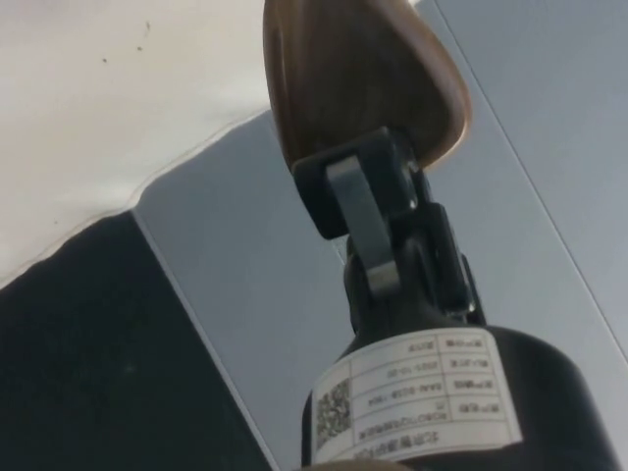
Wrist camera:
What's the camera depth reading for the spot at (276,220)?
About 1.172 metres.
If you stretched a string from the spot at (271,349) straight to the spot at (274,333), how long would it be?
About 0.038 metres.
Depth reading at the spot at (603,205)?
About 1.021 metres.
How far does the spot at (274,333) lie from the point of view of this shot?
About 1.230 metres.
